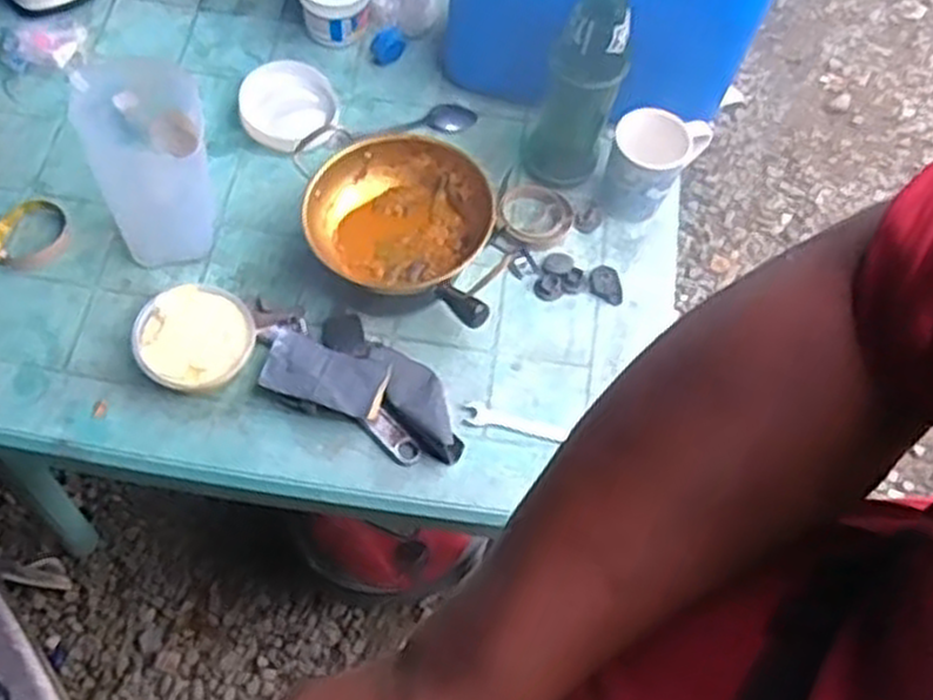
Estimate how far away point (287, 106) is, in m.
1.02
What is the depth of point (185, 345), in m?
0.89
